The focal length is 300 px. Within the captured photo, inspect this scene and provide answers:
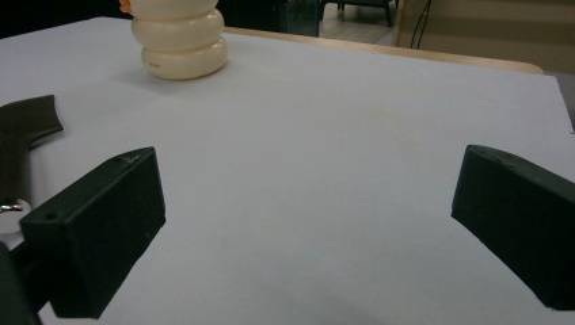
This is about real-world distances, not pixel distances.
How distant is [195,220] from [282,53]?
0.30 m

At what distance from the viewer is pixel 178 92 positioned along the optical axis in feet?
1.04

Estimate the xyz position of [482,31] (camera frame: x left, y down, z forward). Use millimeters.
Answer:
(-833, -558, 1248)

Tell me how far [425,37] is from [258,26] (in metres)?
0.81

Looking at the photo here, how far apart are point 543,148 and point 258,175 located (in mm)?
205

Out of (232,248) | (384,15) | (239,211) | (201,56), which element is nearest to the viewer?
(232,248)

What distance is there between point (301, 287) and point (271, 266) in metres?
0.02

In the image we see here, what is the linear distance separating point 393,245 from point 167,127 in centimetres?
20.7

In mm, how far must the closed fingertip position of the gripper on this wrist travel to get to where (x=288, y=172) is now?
93

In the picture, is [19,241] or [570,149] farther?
[570,149]

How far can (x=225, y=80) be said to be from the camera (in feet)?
1.11

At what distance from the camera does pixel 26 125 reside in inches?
10.16

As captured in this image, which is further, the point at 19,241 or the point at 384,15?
the point at 384,15

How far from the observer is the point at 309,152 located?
223 mm

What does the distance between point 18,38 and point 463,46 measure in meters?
1.53

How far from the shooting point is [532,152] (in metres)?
0.21

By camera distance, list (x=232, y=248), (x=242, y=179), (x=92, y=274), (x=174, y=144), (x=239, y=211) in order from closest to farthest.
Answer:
1. (x=92, y=274)
2. (x=232, y=248)
3. (x=239, y=211)
4. (x=242, y=179)
5. (x=174, y=144)

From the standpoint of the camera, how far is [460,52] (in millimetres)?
1329

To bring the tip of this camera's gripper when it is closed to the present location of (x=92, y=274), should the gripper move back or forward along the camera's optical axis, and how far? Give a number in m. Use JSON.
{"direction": "back", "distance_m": 0.052}

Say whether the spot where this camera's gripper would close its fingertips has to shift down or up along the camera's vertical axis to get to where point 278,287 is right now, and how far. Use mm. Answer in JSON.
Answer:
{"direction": "down", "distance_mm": 53}

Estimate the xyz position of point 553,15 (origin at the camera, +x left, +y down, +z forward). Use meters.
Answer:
(-1.004, -0.552, 1.106)

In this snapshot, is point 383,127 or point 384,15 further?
point 384,15

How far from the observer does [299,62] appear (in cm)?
37.5

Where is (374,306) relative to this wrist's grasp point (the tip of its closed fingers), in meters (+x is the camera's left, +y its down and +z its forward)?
(-0.030, 0.057, 0.017)

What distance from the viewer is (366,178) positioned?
0.643ft

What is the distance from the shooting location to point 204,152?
0.23 m

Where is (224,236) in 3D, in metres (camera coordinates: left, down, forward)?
(0.035, 0.042, 0.165)
